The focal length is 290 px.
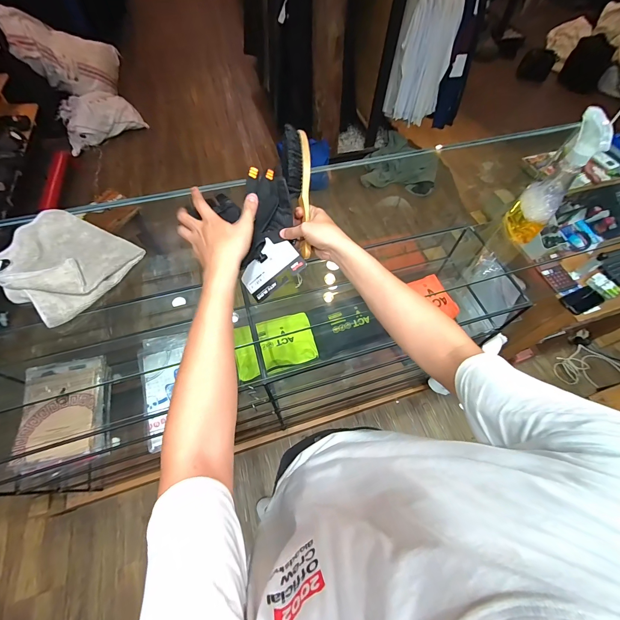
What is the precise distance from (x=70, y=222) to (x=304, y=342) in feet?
2.410

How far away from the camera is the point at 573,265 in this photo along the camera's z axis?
1.051 meters

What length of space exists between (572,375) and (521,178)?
4.004 feet

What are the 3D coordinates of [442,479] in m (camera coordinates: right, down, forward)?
(0.118, 0.150, 0.261)

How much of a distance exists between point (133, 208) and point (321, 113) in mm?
1500

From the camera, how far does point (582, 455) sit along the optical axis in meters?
0.217

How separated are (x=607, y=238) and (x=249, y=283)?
143.8cm

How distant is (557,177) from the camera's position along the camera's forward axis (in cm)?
49.4

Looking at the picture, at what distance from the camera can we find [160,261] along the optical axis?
1.205 m

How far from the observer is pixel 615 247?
1.053 metres

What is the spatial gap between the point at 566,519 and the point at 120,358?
147.3 centimetres

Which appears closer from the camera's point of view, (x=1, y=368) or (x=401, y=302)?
(x=401, y=302)

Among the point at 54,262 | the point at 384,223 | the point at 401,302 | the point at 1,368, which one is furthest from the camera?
the point at 384,223

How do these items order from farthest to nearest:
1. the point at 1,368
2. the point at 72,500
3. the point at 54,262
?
1. the point at 72,500
2. the point at 1,368
3. the point at 54,262

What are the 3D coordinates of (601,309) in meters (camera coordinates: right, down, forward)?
(1.009, -0.005, 1.003)

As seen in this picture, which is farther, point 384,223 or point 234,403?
point 384,223

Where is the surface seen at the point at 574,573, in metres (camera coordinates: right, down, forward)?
(0.142, 0.141, 0.158)

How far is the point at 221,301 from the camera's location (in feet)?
1.293

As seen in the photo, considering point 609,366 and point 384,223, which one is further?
point 384,223

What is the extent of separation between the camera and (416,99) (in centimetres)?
212.3

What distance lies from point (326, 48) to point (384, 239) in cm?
126.4

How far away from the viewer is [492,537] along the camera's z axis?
192 millimetres

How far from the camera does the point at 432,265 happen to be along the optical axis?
1265 mm
